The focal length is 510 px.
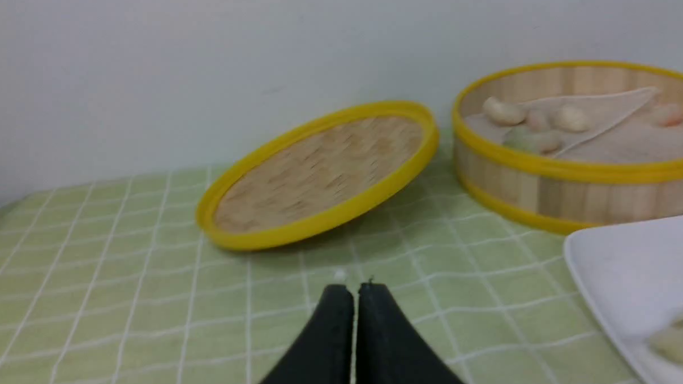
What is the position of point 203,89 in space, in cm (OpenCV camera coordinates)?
(-15.9, -11.9, 59.5)

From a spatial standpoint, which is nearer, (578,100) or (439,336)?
(439,336)

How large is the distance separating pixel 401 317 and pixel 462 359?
10.59 inches

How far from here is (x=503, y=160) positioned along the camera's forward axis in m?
0.445

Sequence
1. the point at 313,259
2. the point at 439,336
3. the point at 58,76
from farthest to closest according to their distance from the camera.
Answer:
the point at 58,76 > the point at 313,259 > the point at 439,336

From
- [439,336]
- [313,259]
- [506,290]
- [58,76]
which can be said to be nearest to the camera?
[439,336]

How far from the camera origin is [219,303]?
41.9cm

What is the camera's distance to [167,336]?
394 millimetres

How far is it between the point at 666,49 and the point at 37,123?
764 millimetres

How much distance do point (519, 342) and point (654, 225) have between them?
0.164 metres

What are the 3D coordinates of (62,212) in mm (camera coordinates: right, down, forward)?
(-315, 23, 581)

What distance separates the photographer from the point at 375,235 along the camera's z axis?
475mm

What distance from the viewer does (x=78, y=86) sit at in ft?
1.884

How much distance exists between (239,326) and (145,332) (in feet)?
0.244

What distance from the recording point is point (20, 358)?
0.391 meters

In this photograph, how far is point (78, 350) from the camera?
15.40 inches

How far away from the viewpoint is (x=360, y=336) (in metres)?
0.100

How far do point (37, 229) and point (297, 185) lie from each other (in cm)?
28.3

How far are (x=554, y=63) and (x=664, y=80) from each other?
0.382ft

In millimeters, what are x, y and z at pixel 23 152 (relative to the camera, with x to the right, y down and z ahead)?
(-375, -46, 608)

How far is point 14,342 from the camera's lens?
408 mm

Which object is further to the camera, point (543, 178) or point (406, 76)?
point (406, 76)
